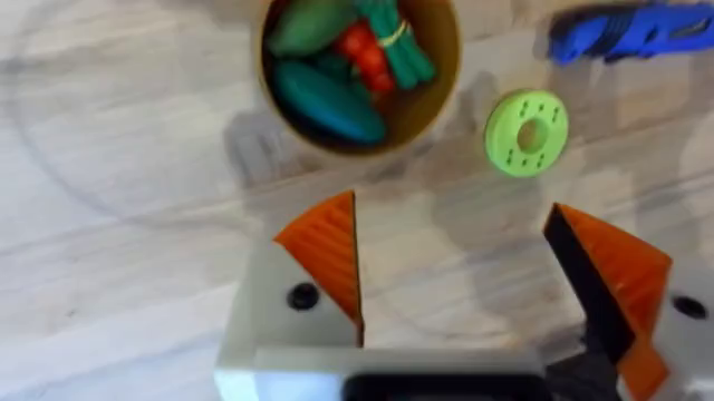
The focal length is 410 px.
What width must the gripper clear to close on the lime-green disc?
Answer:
about 8.7 cm
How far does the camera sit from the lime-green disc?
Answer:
about 42.3 cm
